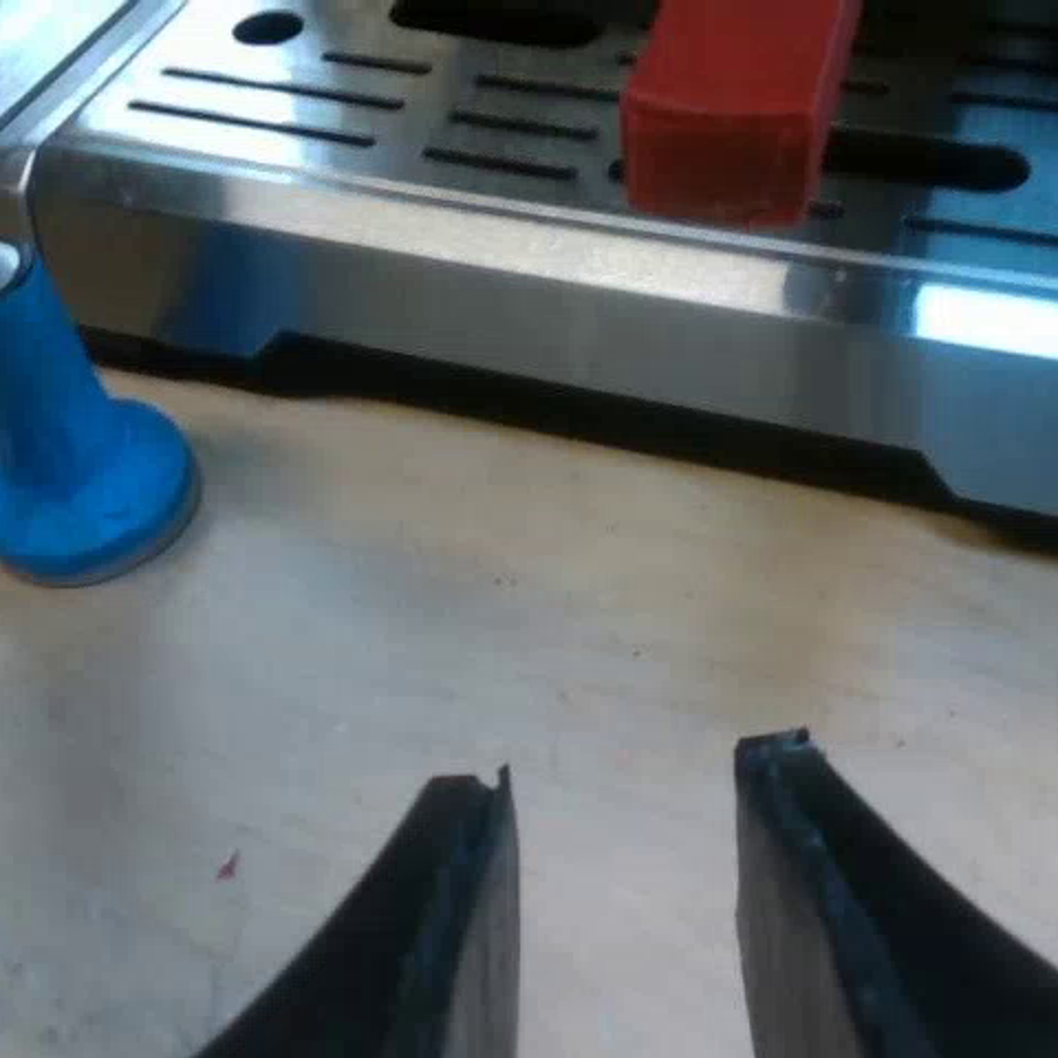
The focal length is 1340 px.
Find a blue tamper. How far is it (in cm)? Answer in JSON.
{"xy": [56, 419], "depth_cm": 28.9}
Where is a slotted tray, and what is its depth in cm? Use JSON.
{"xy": [309, 100], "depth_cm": 32.6}
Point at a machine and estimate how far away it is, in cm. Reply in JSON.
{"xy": [596, 309], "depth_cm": 28.6}
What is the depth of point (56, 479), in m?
0.30
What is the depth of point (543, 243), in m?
0.29
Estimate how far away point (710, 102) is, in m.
0.14
